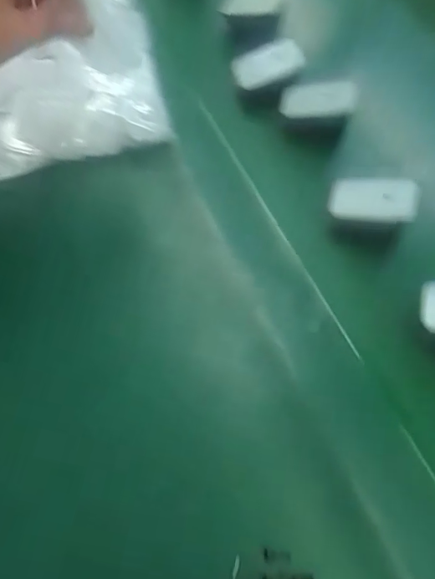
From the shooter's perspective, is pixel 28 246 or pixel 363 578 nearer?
pixel 363 578

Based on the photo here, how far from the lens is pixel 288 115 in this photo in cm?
47.0

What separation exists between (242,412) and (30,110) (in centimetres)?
32.9

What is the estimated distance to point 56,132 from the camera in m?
0.434

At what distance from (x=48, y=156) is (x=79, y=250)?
99mm

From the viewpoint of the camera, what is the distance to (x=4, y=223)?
0.412 meters

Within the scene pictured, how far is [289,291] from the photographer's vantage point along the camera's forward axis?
15.21 inches

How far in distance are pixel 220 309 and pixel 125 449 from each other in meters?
0.128

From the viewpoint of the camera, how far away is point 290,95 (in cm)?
46.0

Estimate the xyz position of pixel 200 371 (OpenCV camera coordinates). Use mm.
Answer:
(-13, 64, 362)

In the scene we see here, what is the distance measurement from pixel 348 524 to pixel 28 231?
0.339 meters

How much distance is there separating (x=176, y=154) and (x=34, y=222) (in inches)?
5.58

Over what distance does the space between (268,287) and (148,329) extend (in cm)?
10.2

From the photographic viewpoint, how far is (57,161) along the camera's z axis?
17.11 inches

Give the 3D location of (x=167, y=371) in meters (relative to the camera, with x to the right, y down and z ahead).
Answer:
(-0.039, 0.064, 0.366)

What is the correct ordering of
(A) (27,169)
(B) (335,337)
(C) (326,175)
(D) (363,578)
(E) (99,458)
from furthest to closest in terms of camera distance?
(C) (326,175) > (A) (27,169) > (B) (335,337) > (E) (99,458) > (D) (363,578)

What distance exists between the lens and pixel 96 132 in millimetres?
434

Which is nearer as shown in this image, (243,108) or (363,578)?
(363,578)

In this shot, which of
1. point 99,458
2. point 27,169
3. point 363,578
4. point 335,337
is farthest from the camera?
point 27,169

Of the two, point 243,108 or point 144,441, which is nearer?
point 144,441

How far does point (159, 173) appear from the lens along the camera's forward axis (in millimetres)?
444

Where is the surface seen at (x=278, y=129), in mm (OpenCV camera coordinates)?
(62, -160, 479)

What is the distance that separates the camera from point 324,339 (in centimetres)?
37.8
